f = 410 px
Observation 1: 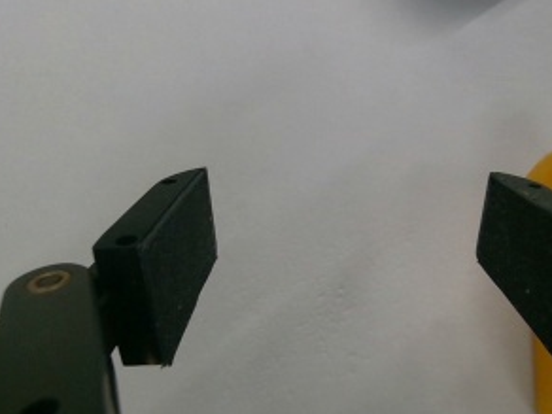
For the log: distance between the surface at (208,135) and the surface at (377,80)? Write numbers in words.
nine centimetres
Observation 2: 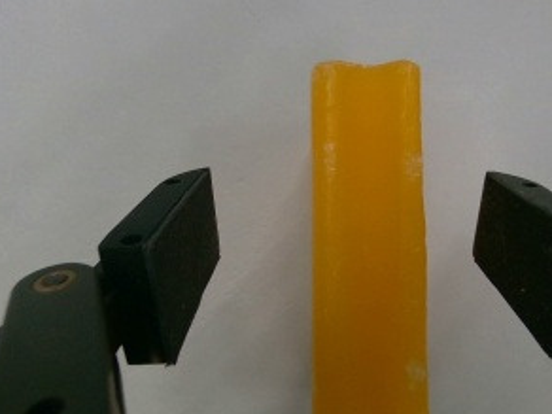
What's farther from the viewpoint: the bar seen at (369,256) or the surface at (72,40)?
the surface at (72,40)
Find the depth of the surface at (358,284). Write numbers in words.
ten centimetres
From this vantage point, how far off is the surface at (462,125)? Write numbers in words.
seventeen centimetres
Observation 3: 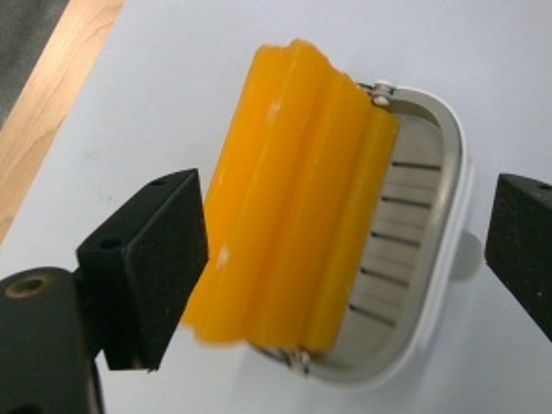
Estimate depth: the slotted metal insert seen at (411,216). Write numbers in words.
twenty centimetres
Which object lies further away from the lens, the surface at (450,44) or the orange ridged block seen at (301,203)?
the surface at (450,44)
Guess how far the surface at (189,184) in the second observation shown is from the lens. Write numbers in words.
ten centimetres
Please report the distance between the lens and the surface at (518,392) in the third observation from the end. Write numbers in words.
fifteen centimetres
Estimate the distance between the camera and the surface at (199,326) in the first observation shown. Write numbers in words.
seventeen centimetres
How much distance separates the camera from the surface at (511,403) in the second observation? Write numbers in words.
sixteen centimetres
